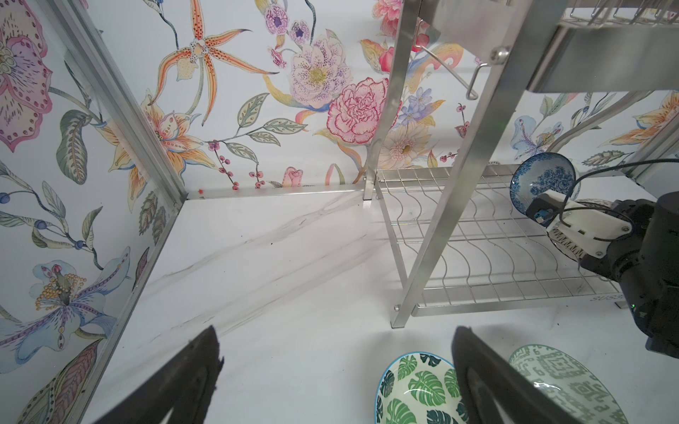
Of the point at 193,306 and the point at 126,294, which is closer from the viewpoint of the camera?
the point at 193,306

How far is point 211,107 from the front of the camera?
0.465 m

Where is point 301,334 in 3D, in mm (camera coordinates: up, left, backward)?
(-181, 52, -360)

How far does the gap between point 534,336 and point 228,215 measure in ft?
1.904

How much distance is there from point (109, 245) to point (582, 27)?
0.606m

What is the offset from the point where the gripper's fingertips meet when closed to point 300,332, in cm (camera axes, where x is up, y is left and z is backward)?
(-12.8, 5.4, -26.8)

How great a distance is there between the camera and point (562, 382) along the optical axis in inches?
11.88

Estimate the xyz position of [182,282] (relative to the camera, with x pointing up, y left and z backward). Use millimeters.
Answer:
(-124, 267, -412)

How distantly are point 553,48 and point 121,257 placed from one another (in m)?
0.612

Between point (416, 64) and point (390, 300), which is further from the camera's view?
point (416, 64)

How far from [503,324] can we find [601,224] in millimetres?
184

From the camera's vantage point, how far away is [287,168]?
576 mm

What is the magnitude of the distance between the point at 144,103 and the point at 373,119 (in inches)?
17.69

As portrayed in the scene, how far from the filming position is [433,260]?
24.8 centimetres

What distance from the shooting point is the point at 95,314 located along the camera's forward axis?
0.380 m

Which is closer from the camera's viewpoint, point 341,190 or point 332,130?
point 332,130

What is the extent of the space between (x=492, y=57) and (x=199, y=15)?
43.4 centimetres

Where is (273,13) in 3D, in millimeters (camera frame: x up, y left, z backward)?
(289, 101, -381)

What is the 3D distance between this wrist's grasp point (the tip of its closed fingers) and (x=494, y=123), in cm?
15.2

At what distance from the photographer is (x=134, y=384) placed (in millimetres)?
316

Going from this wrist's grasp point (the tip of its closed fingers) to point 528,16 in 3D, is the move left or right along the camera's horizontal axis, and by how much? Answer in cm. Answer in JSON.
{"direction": "right", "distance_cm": 9.3}

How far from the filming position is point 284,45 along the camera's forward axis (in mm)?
412

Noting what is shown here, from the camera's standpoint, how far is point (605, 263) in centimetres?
30.9

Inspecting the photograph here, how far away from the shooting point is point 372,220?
514mm

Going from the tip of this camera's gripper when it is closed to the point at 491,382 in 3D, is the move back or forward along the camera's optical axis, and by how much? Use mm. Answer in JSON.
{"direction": "back", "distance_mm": 22}
